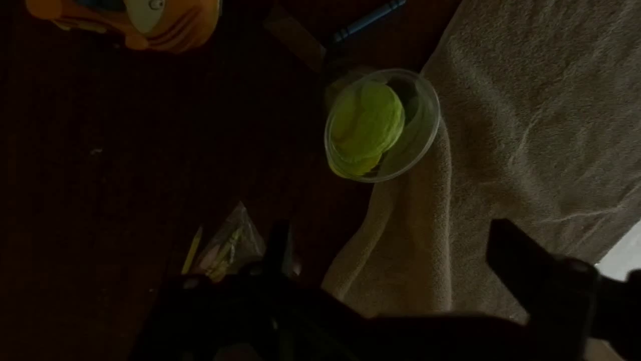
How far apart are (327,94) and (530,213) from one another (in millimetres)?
401

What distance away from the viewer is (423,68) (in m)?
0.39

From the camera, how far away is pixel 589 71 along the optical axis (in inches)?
17.36

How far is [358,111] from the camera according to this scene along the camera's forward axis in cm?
28.4

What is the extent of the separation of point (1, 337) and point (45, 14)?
0.41m

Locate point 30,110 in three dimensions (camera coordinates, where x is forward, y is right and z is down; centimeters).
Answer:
(31.0, -24.7, -6.2)

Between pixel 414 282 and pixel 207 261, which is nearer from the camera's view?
pixel 207 261

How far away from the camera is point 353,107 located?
0.935 ft

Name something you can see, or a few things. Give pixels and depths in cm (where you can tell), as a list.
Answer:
- beige towel (525, 126): 45.9 cm
- yellow-green ball (368, 120): 28.4 cm
- blue stick (368, 21): 34.2 cm
- clear plastic cup (434, 111)
- orange toy (175, 25): 25.5 cm
- clear plastic bag (228, 251)

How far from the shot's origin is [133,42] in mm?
252

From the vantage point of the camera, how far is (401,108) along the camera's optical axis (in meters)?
0.29

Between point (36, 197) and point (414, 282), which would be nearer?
point (36, 197)

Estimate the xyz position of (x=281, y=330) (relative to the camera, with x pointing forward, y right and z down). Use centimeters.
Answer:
(9.8, -1.1, 3.9)

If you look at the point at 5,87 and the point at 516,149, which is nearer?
the point at 5,87

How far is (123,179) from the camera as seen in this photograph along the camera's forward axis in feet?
1.20

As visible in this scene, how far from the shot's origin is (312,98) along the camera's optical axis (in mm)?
374

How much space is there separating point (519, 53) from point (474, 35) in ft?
0.21

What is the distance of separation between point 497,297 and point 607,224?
225 mm
